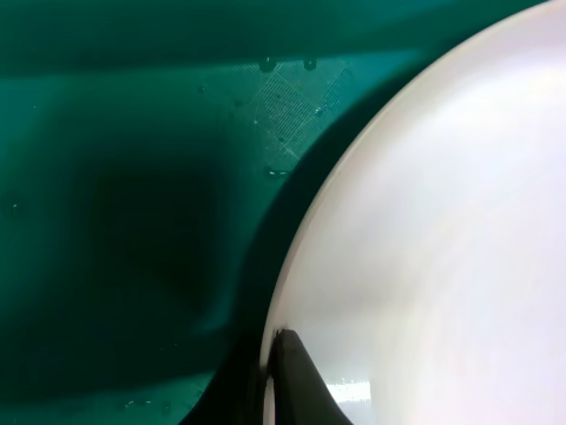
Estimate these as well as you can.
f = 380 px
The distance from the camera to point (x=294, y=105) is 94 mm.
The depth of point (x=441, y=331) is 109 mm.
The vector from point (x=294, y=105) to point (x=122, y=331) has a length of 70 mm.
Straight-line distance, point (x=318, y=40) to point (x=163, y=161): 48 mm.
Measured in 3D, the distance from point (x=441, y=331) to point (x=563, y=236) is 45 mm.
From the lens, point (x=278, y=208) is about 97 mm away.
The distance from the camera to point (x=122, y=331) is 94 mm.
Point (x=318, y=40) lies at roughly 93 mm from the camera.
